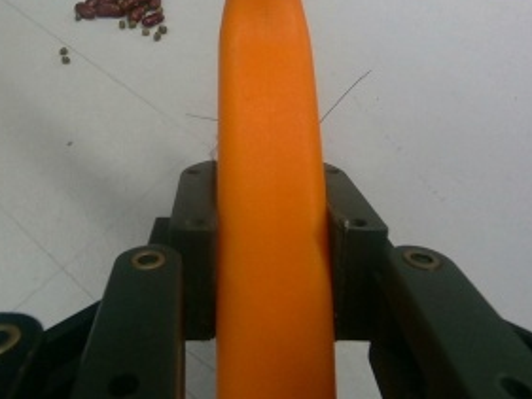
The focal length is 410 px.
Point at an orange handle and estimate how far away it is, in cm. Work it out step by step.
Position in the image: (273, 106)
Opposite edges: (216, 172), (324, 172)
Span in the image = 324 - 216 = 108 px
True span ≈ 2.3 cm
Distance = focal length · true span / span in the image = 410 · 2.3 / 108 = 8.7 cm
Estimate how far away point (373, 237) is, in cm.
7.6
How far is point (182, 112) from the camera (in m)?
0.23
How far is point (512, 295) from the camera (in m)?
0.19
